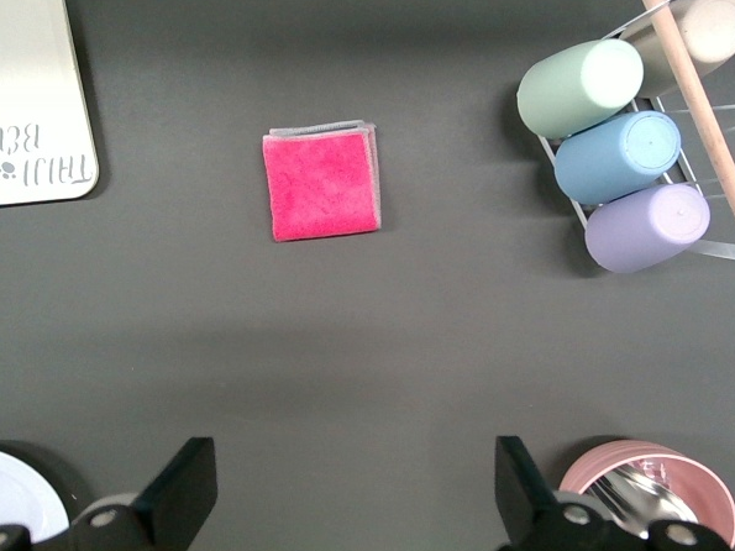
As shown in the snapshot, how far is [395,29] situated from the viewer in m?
0.516

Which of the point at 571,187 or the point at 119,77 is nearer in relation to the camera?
the point at 571,187

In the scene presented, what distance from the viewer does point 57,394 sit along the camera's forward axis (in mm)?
599

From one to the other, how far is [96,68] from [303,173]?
255 mm

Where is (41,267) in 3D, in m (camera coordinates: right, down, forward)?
(-0.387, -0.009, 0.571)

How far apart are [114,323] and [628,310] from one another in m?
0.617

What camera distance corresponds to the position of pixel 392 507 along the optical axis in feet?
1.996

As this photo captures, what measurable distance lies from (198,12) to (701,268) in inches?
25.10

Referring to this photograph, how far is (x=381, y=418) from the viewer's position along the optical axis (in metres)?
0.589

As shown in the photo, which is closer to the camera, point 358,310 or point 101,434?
point 358,310

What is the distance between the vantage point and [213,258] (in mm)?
562

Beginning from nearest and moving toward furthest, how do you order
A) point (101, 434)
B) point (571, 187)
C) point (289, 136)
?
1. point (571, 187)
2. point (289, 136)
3. point (101, 434)

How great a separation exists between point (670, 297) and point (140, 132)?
0.642 meters

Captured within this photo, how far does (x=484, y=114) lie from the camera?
527 mm

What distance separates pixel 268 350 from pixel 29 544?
483mm

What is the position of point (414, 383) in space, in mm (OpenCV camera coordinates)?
(58, 132, 580)

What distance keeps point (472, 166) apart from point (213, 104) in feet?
0.972

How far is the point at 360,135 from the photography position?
20.38 inches

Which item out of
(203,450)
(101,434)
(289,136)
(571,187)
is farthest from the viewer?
(101,434)

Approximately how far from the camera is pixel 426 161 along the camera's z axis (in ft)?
1.761

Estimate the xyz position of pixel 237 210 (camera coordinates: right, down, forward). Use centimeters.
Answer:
(-14.8, -7.4, 55.2)

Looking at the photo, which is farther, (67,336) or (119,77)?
(67,336)

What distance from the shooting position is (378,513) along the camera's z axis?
2.003 ft
